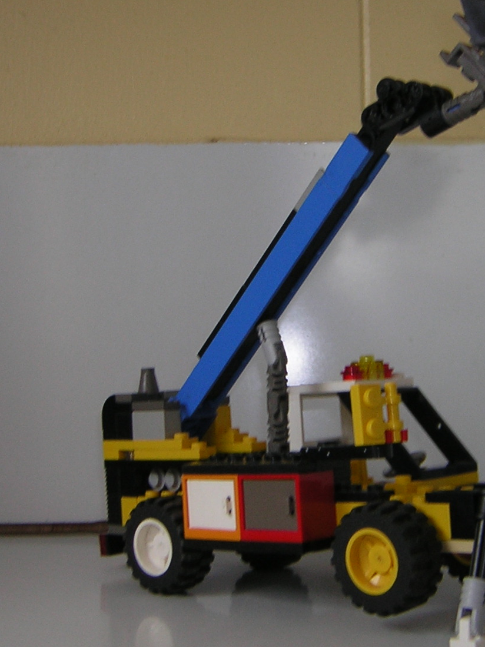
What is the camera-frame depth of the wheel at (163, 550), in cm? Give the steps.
Opposite edges: (169, 496), (169, 594)
True size parallel to the image plane ≈ 3.2 cm
Size in pixels = 594 - 496 = 98 px
Focal length ≈ 1170 px
Depth = focal length * true size / size in pixels = 1170 * 3.2 / 98 = 38.2 cm
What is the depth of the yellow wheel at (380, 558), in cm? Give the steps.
Opposite edges: (385, 501), (385, 616)
True size parallel to the image plane ≈ 3.2 cm
Size in pixels = 616 - 501 = 115 px
Depth = focal length * true size / size in pixels = 1170 * 3.2 / 115 = 32.6 cm
